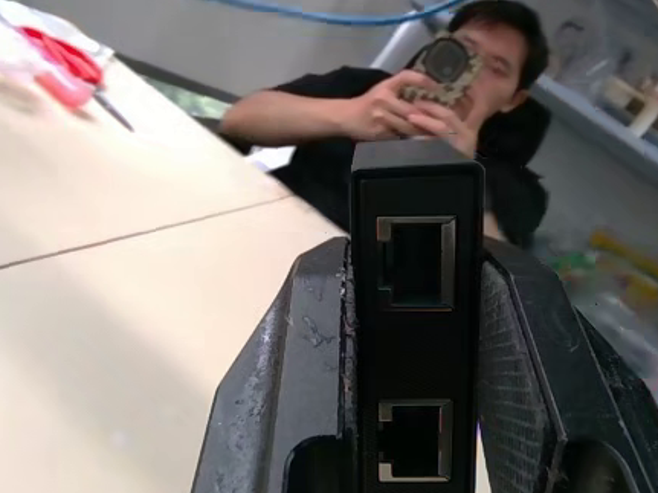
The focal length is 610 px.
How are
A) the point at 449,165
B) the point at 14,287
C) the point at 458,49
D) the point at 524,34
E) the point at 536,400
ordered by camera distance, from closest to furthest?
the point at 536,400
the point at 449,165
the point at 14,287
the point at 458,49
the point at 524,34

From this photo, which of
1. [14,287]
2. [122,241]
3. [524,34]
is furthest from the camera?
[524,34]

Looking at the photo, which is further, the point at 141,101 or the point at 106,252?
the point at 141,101

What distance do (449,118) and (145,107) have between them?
1.150 ft

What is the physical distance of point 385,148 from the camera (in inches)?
4.04

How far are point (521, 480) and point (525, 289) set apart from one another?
2.2 cm

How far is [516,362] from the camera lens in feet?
0.23

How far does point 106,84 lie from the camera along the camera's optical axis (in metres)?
0.64

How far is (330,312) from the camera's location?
75 millimetres

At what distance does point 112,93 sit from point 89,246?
1.054 ft

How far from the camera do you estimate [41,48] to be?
0.58m

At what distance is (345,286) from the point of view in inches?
3.17

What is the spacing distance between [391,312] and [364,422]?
0.72 inches

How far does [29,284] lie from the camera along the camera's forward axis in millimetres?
291

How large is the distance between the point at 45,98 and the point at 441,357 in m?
0.50

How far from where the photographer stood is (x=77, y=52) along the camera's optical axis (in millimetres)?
621

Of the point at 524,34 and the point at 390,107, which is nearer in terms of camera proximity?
the point at 390,107

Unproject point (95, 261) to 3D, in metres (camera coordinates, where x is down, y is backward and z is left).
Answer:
(0.008, -0.343, 0.130)

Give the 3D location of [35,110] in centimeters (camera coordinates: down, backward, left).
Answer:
(-10.6, -47.0, 22.8)

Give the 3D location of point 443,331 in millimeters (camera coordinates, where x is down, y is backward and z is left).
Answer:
(12, -89, -17)

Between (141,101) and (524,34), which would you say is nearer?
(141,101)

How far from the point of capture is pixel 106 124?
0.54 metres

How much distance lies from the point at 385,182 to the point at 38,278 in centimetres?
26.1
